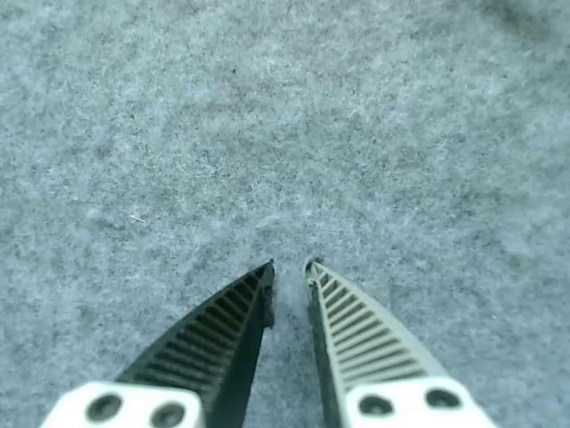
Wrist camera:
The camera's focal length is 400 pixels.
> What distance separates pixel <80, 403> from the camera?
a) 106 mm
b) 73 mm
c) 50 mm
b
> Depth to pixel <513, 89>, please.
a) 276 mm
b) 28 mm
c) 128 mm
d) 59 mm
c
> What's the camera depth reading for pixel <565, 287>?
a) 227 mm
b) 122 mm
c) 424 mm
b
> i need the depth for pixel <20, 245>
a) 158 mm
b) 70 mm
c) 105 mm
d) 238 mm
a
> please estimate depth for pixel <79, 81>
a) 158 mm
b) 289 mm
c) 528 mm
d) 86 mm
a
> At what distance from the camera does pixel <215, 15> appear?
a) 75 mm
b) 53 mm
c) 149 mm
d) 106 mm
c
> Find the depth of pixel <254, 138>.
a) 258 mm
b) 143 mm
b
